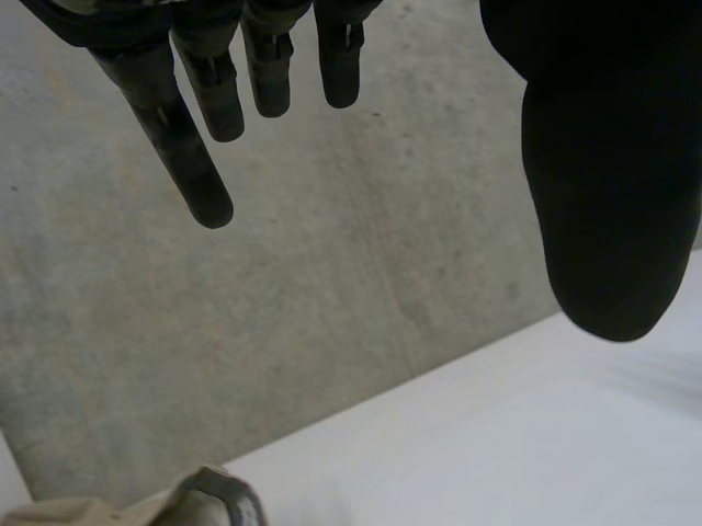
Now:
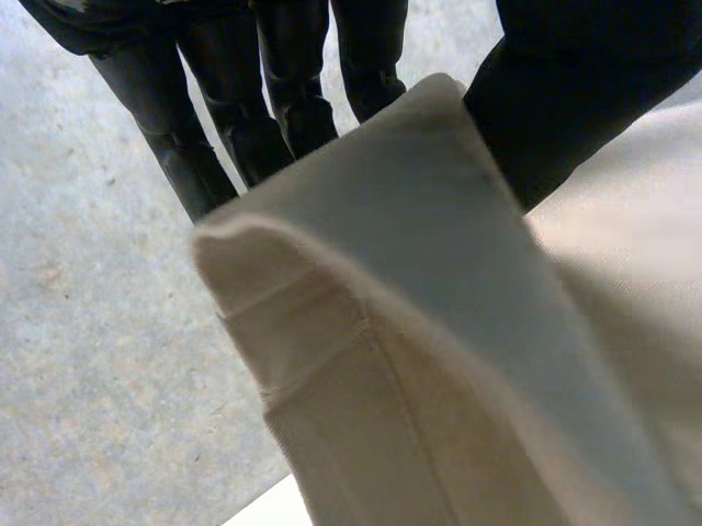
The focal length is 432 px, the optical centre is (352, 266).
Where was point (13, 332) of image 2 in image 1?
[143, 232]
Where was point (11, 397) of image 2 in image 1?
[136, 285]
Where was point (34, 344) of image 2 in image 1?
[157, 245]
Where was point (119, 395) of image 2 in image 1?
[218, 301]
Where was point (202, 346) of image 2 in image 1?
[293, 272]
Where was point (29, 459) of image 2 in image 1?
[144, 340]
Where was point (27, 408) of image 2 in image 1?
[147, 297]
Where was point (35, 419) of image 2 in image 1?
[152, 308]
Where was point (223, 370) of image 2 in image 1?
[309, 298]
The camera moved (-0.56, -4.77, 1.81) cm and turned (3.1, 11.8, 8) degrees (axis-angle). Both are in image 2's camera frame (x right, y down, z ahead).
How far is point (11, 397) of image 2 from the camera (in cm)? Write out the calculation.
Match in image 1: (136, 285)
Lens distortion: small
Corrected for the turn = (136, 285) rotated by (-3.1, -11.8, -8) degrees = (16, 354)
Disparity in y = 354 - 397 = -43 px
Pixels from centre = 354 - 266 = 88 px
Depth = (focal length * move down - pixels from centre * move ahead) / disparity = (432 * (-4.77) - 88 * 1.81) / (-43) = (-2060.64 - 159.28) / (-43) = -2219.92 / (-43) = 51.6 cm
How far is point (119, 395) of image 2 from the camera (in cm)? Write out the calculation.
Match in image 1: (218, 301)
Lens distortion: small
Corrected for the turn = (218, 301) rotated by (-3.1, -11.8, -8) degrees = (120, 356)
Disparity in y = 356 - 395 = -39 px
Pixels from centre = 356 - 266 = 90 px
Depth = (focal length * move down - pixels from centre * move ahead) / disparity = (432 * (-4.77) - 90 * 1.81) / (-39) = (-2060.64 - 162.9) / (-39) = -2223.54 / (-39) = 57.0 cm
